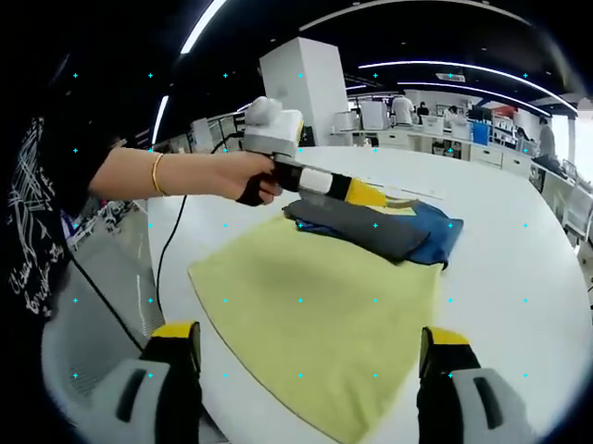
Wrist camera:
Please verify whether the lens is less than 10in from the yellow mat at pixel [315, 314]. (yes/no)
yes
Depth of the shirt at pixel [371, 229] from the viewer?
12.6in
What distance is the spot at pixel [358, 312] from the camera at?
7.9in
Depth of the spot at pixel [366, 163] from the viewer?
28.9in
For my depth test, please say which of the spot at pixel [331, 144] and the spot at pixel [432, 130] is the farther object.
the spot at pixel [331, 144]
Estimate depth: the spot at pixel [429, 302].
7.2in
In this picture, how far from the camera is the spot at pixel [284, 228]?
15.1in
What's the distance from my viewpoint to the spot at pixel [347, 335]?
7.1in
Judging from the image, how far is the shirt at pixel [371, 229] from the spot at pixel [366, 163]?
20.6in
